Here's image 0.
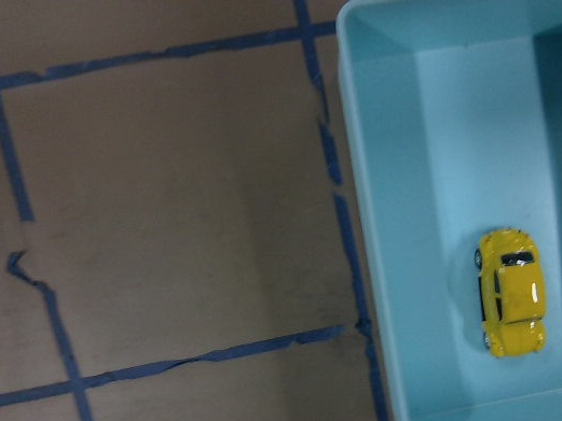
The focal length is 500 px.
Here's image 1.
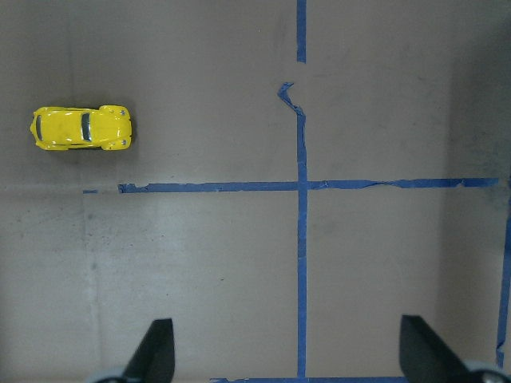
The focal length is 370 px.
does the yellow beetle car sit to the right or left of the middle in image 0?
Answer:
right
